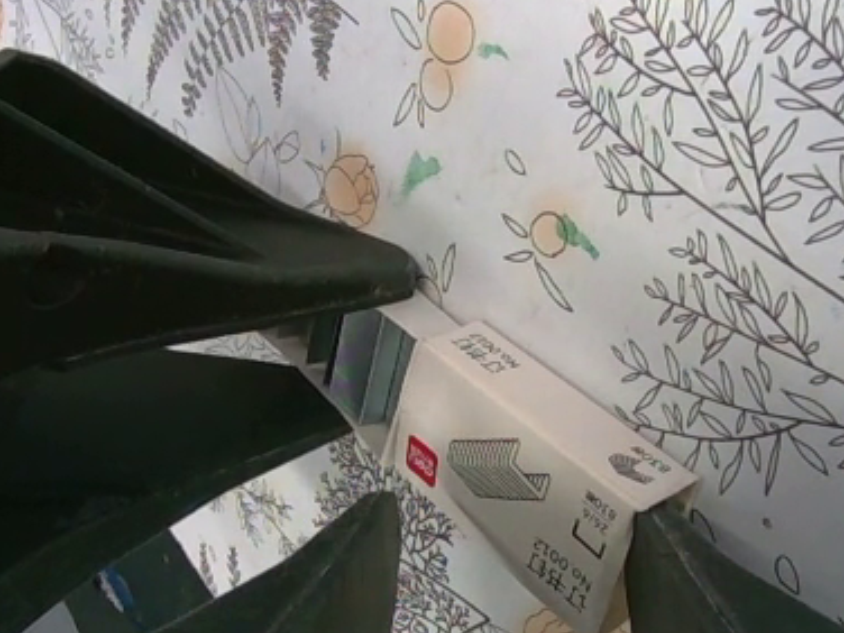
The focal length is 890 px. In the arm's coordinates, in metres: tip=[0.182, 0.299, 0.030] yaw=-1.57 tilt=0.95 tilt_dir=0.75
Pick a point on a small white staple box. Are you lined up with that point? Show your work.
Small white staple box: at (476, 423)
Spot straight below the gripper: (517, 509)
Error right in the picture: about -0.009 m
Error up in the picture: about 0.014 m
Picture right, in the arm's axes = (cos(yaw), sin(yaw)) = (cos(-1.57), sin(-1.57)) = (0.001, -1.000)
Picture up, in the arm's axes = (-sin(yaw), cos(yaw)) = (1.000, 0.001)
Move = error right * picture right + error up * picture up = -0.009 * (0.001, -1.000) + 0.014 * (1.000, 0.001) = (0.014, 0.009) m
Goal = tip + move = (0.182, 0.299) + (0.014, 0.009) = (0.196, 0.308) m
Length of the move = sqrt(0.014^2 + 0.009^2) = 0.017 m
Lined up (within 0.02 m)? 0.017 < 0.02, so yes
